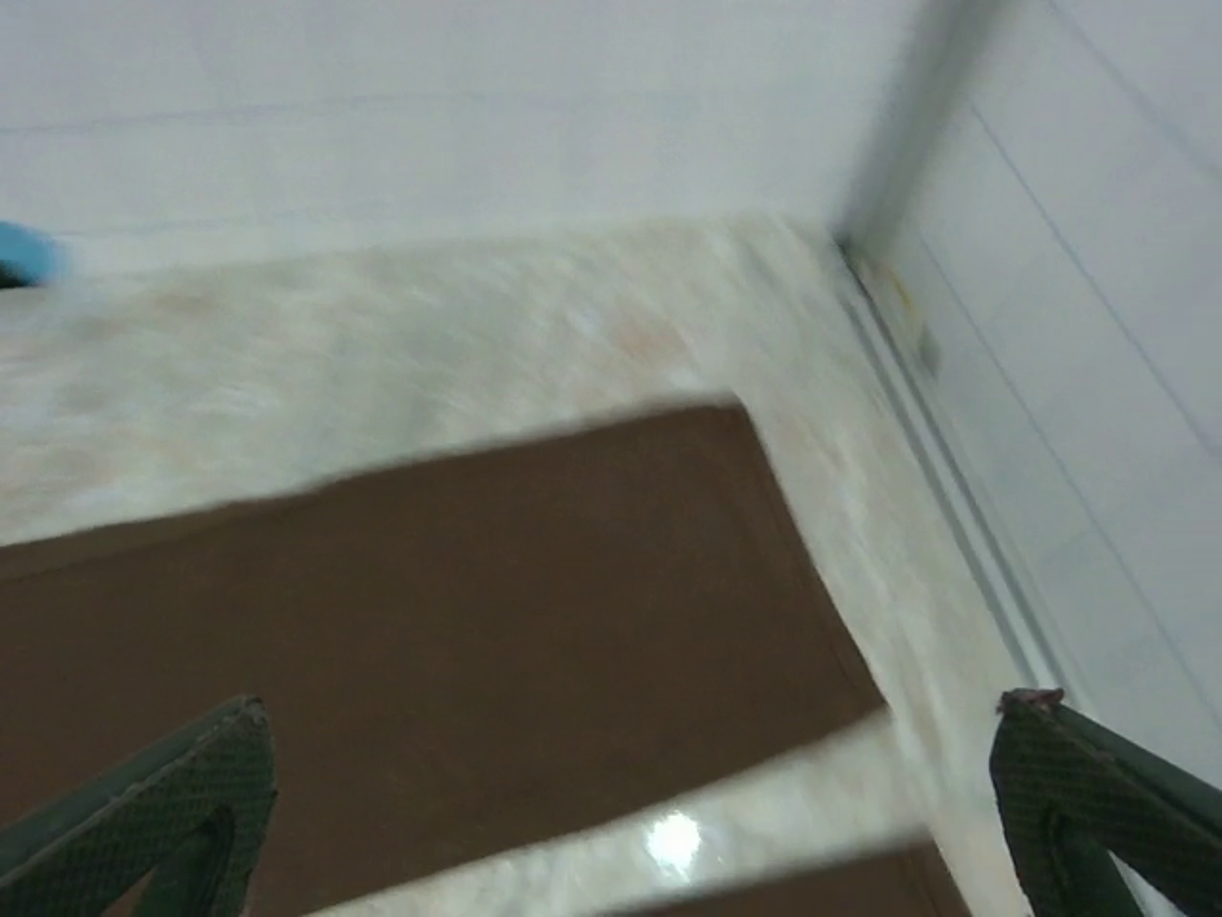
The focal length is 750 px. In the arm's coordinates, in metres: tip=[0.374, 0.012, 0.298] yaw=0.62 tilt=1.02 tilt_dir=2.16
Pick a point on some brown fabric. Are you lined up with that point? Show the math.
Brown fabric: pixel (516, 644)
Spot straight below the gripper: (596, 884)
Gap right in the image ≈ -0.044 m
Gap up in the image ≈ 0.112 m
Image right, in the arm's axes = (cos(yaw), sin(yaw)) = (cos(0.62), sin(0.62)) = (0.814, 0.581)
Image up, in the arm's axes = (-sin(yaw), cos(yaw)) = (-0.581, 0.814)
Move = gap right × image right + gap up × image up = -0.044 × (0.814, 0.581) + 0.112 × (-0.581, 0.814) = (-0.101, 0.066) m
New position = tip + move = (0.374, 0.012) + (-0.101, 0.066) = (0.273, 0.078) m
Distance to move = √((-0.101)² + 0.066²) = 0.121 m
Lined up (within 0.02 m)? 0.121 ≥ 0.02, so no
